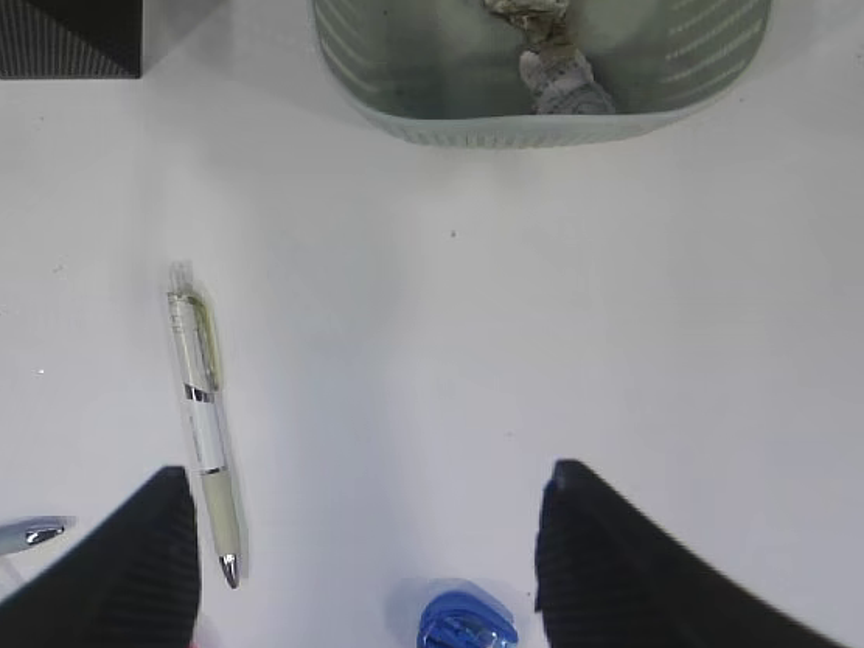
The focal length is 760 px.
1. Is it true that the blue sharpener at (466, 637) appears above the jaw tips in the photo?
no
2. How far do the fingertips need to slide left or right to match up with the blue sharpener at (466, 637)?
1.8 inches right
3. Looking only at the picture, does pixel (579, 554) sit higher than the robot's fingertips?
no
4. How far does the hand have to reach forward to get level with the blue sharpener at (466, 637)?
5.6 inches
